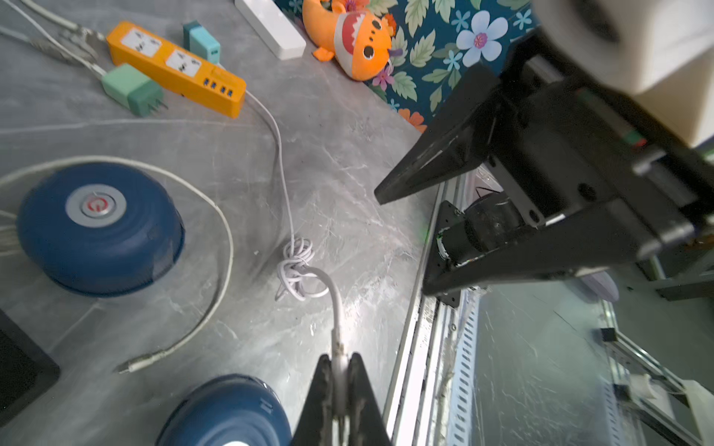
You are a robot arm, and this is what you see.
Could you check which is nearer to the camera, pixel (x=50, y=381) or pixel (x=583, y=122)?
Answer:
That's pixel (x=583, y=122).
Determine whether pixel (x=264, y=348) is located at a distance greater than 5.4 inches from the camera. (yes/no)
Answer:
yes
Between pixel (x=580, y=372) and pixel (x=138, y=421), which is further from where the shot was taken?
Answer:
It's pixel (x=580, y=372).
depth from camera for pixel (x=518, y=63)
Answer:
4.4 inches, roughly.
